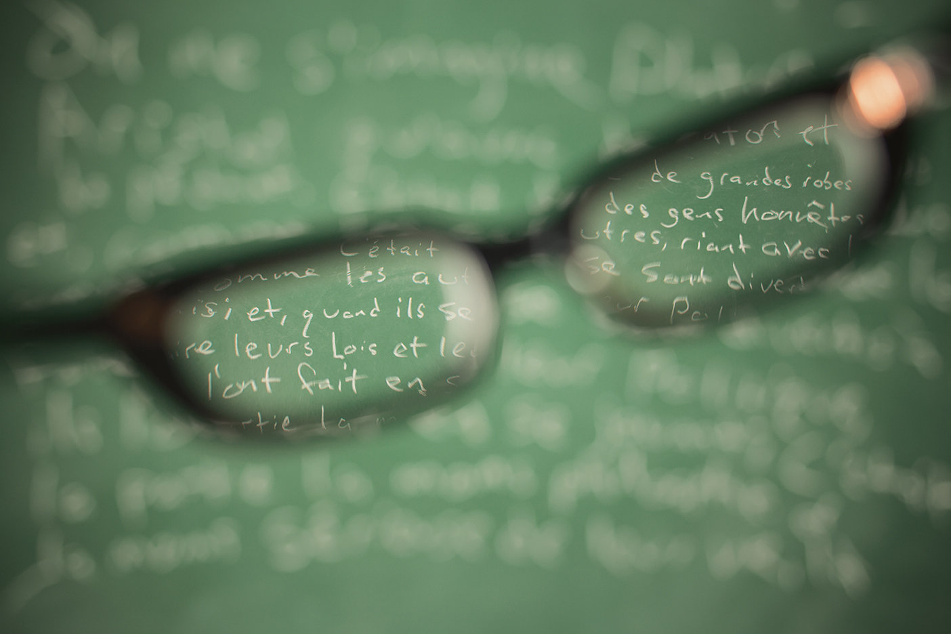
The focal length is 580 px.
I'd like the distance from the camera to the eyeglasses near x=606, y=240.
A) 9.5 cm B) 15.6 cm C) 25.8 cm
A) 9.5 cm

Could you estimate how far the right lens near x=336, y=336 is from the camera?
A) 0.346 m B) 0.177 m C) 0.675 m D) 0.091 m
D) 0.091 m

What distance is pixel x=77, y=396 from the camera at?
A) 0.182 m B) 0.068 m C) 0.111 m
C) 0.111 m

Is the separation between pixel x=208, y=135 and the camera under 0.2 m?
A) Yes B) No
A) Yes

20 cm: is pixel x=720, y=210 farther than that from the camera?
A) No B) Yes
A) No

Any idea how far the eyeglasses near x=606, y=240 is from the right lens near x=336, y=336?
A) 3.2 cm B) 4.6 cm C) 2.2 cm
B) 4.6 cm

